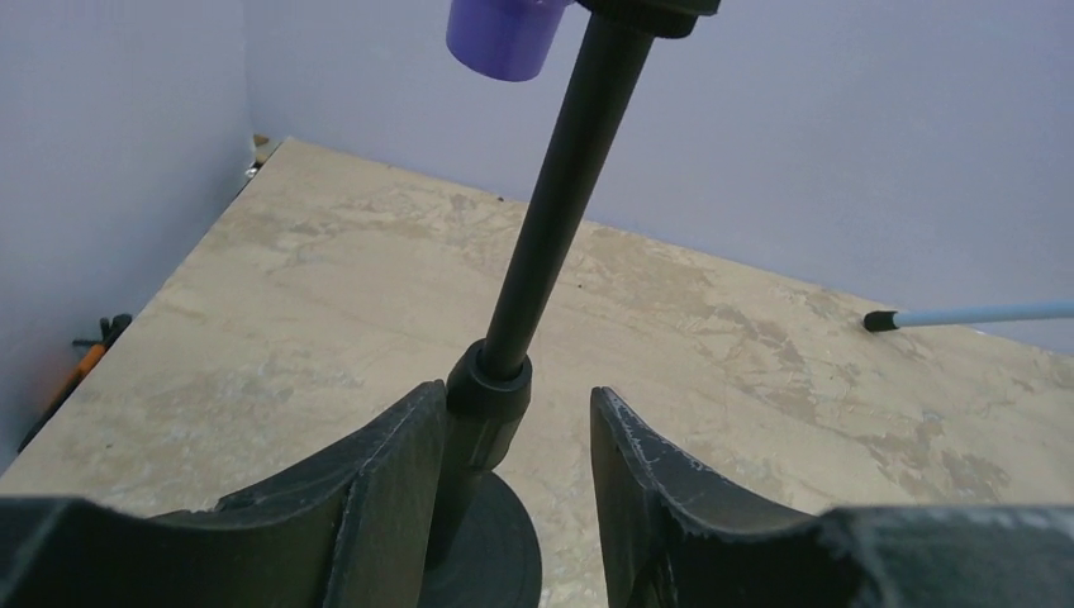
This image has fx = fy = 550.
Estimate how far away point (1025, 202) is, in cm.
46.5
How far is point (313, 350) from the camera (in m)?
0.31
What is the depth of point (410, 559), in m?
0.11
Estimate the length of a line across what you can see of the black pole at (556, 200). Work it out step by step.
True span ≈ 1.1 cm
Opposite edges: (534, 192), (584, 210)
Span in the image = √((584 − 534)² + (210 − 192)²) = 53 px
